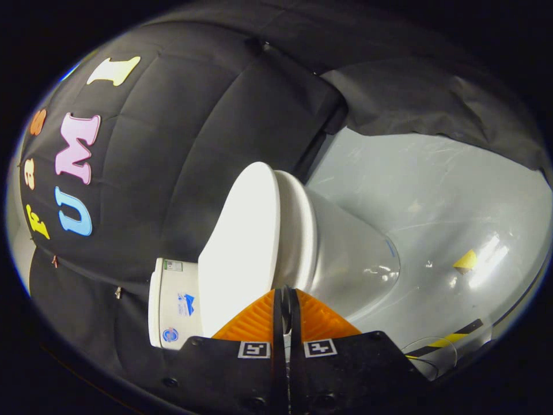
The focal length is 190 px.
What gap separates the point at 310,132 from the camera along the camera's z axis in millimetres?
877

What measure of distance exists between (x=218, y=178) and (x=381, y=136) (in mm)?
810

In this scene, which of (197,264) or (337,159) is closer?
(197,264)

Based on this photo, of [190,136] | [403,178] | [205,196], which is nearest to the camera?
[403,178]

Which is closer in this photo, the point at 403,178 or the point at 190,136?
the point at 403,178

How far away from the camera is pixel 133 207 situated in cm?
72.1

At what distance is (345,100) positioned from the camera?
0.815 metres

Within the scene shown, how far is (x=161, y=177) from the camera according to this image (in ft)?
2.339

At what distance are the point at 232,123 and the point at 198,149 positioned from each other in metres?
0.193

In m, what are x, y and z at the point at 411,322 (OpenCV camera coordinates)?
(0.419, 0.415, 0.341)

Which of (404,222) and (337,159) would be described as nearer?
(404,222)

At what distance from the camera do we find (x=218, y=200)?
2.992ft

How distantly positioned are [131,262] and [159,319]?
812 mm

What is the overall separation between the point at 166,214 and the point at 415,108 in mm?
1241

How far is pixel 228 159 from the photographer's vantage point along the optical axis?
0.803 metres

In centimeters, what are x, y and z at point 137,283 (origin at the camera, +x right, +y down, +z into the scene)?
(-108.8, 66.5, 99.6)

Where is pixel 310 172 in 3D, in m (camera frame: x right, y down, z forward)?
(0.198, -0.238, 1.073)

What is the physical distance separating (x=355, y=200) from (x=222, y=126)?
67.8 cm

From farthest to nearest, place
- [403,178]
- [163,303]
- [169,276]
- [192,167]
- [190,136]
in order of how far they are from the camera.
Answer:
1. [192,167]
2. [190,136]
3. [403,178]
4. [169,276]
5. [163,303]

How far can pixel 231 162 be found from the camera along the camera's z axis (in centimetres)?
81.9

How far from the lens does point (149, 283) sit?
1.038 metres

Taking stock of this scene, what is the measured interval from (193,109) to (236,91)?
0.647ft

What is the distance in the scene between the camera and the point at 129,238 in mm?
797
